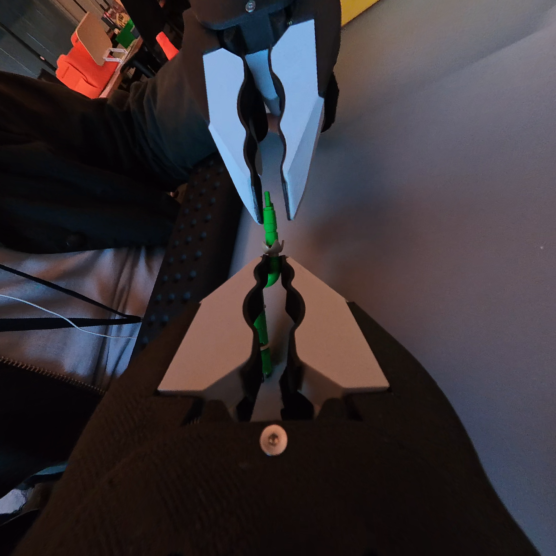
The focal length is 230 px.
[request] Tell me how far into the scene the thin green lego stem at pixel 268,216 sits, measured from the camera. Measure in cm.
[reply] 14.1
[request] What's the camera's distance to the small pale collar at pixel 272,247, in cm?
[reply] 14.1
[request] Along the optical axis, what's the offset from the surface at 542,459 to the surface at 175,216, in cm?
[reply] 26.9
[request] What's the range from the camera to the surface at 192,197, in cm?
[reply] 28.1
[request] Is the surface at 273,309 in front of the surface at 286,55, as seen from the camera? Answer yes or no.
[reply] No.
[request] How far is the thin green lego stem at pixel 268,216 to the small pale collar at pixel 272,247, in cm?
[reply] 1.9
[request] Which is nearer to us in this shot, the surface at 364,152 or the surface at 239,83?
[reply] surface at 239,83
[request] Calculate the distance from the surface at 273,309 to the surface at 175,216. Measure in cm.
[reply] 26.1
